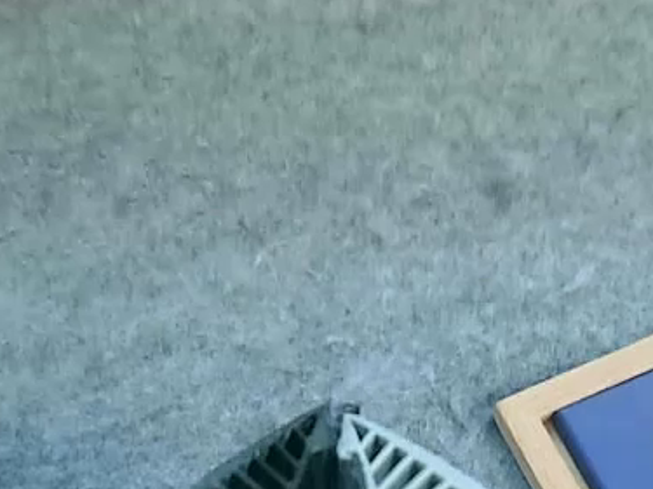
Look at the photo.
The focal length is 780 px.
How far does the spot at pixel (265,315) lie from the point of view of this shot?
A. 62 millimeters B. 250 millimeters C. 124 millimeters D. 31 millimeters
B.
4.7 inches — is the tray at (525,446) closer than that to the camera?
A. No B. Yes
A.
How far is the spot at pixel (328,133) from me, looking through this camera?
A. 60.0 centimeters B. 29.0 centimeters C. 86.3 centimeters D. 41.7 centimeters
B.
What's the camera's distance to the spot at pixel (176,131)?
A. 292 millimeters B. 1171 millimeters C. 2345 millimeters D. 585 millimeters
A.
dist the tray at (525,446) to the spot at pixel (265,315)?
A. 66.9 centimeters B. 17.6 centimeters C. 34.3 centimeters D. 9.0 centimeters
D.
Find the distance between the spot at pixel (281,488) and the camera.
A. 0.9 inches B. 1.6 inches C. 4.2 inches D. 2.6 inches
C.
